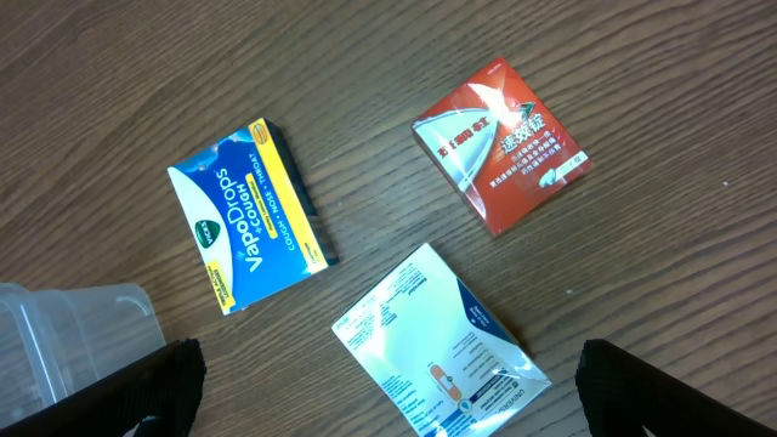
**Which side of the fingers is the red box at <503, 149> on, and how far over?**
Close to 2.8 inches to the right.

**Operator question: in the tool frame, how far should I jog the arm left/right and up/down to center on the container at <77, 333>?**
Move the gripper 7.2 inches to the left and 3.5 inches down.

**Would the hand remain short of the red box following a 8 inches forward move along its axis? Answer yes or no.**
no

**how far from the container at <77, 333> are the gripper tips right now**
Around 9.1 inches, I'd say.

